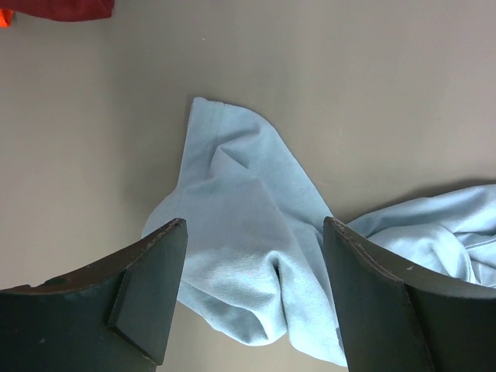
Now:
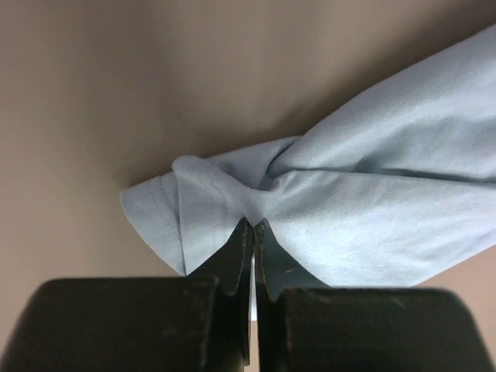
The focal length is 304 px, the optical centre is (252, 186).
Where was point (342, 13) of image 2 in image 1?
[304, 101]
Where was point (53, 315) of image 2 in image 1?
on the gripper
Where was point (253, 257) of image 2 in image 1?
on the gripper
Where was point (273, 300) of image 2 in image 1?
on the gripper
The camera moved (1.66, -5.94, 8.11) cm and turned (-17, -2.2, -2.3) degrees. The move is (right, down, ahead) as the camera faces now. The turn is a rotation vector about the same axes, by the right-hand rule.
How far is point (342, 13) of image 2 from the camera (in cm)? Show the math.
Match in image 1: (304, 101)
Lens distortion: small
With the camera's turn undone = (304, 101) rotated by (17, 2.2, 2.3) degrees = (330, -7)
Shift in y = -7 - 13 = -20 px
Pixels from centre = -7 - 186 = -193 px
Depth = (focal length × move down - pixels from centre × move ahead) / shift = (304 × (-5.94) - (-193) × 8.11) / (-20) = (-1805.76 - (-1565.23)) / (-20) = -240.53 / (-20) = 12.0 cm
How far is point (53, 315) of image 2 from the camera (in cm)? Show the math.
Match in image 1: it moves with the camera, so can't triangulate
Depth ≈ 3.2 cm
